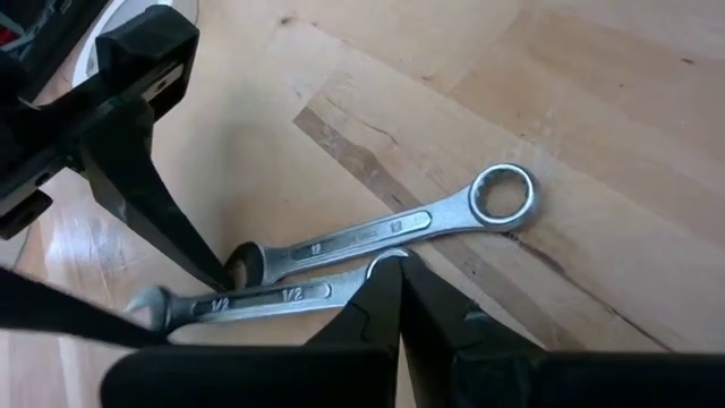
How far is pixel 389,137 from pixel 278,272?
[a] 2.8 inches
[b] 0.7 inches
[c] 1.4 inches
a
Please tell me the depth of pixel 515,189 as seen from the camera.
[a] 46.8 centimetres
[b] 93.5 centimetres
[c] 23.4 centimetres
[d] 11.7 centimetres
d
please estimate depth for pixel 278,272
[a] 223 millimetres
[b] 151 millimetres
b
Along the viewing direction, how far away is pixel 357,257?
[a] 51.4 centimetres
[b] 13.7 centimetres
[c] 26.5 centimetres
b
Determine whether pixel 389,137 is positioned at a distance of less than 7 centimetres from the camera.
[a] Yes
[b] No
b
